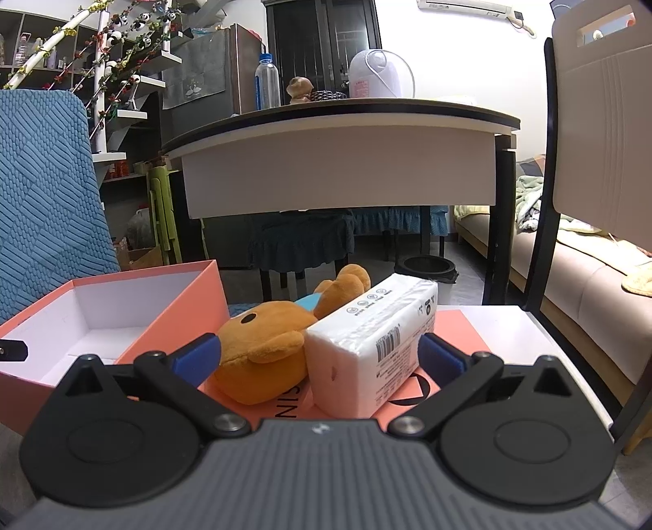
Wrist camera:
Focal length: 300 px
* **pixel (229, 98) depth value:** 1.64m.
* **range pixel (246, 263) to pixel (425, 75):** 1.95m.
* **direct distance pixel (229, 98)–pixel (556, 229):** 1.86m.
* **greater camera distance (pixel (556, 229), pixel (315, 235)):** Pixel (315, 235).
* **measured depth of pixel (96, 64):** 0.84m.
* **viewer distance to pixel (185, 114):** 1.75m.
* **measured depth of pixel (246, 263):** 1.91m.
